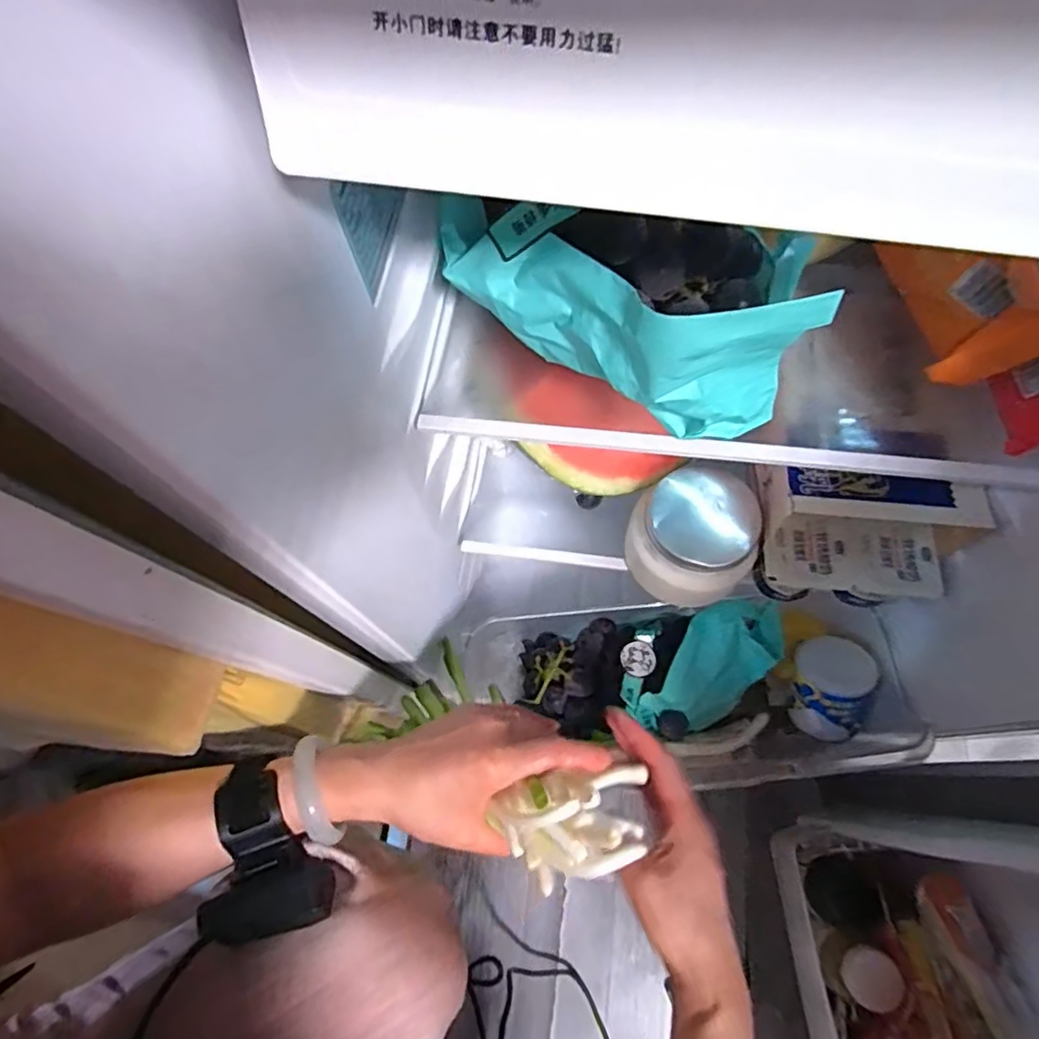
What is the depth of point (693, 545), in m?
0.439
